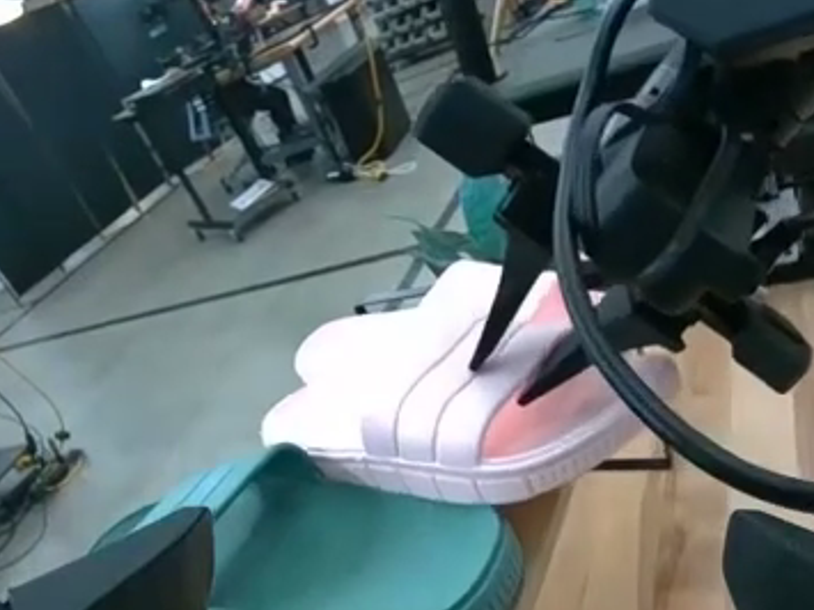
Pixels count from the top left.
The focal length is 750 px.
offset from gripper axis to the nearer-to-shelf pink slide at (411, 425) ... left: 8 mm, then down: 76 mm
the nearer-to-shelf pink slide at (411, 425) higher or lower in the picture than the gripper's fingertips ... higher
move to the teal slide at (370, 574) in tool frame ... left: 27 mm, then down: 132 mm, then forward: 199 mm
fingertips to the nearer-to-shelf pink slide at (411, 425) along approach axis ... 245 mm
